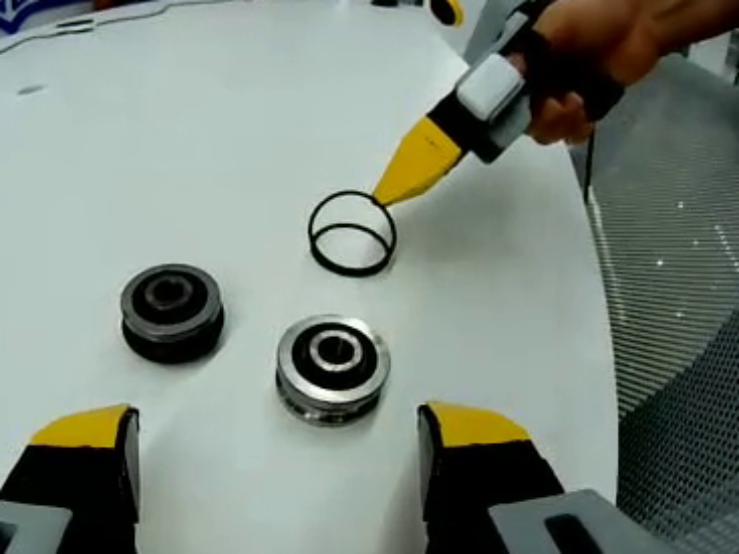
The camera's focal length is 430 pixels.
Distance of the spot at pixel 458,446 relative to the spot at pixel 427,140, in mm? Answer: Roughly 151 millimetres in a straight line.
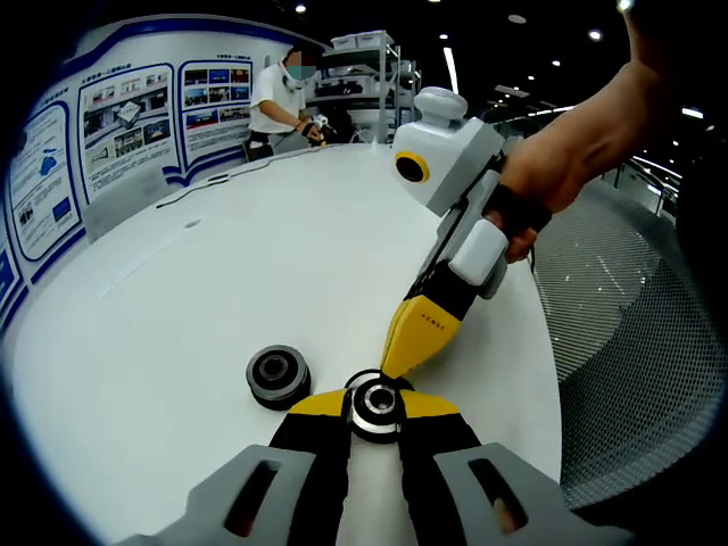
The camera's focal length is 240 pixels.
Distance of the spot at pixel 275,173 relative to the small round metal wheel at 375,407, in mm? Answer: Roughly 803 millimetres in a straight line.
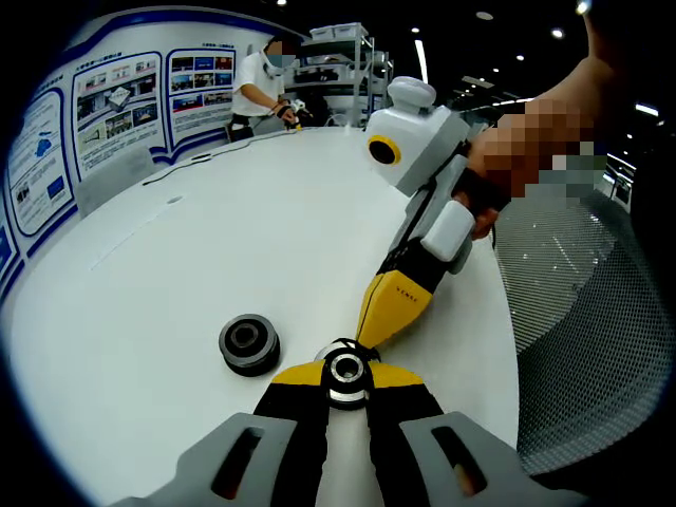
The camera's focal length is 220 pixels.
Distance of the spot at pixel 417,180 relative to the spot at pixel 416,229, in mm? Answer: Roughly 56 millimetres in a straight line.
